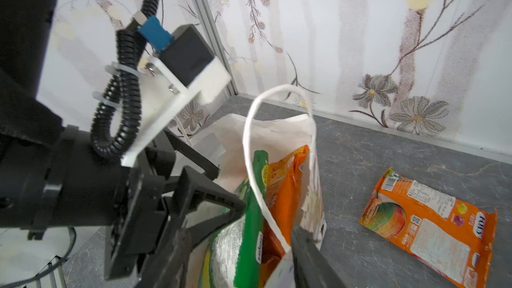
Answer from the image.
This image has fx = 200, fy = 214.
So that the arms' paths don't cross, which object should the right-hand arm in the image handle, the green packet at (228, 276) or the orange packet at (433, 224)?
The orange packet.
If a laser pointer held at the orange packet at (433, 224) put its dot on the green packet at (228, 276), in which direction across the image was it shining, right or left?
Left.
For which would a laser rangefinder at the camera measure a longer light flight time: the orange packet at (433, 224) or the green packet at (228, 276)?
The orange packet.
